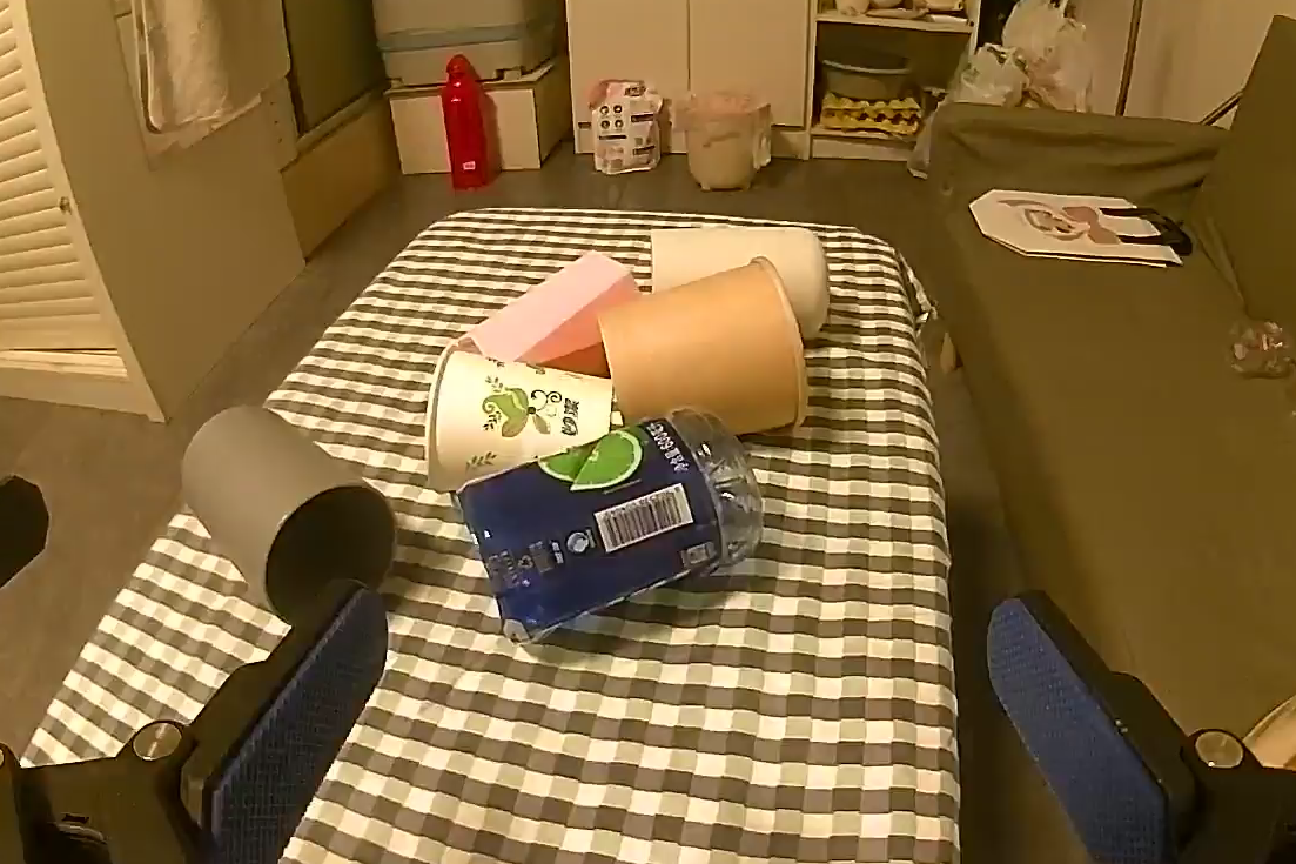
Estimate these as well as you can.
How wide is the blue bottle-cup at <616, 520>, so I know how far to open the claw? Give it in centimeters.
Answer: 6.0 cm.
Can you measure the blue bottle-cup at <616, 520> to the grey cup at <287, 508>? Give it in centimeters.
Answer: 12.8 cm.
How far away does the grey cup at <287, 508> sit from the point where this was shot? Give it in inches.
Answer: 9.6 in.
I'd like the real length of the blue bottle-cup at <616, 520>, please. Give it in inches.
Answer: 4.1 in.
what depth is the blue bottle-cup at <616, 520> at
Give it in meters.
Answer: 0.258 m.
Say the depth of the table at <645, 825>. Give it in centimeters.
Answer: 21.5 cm.
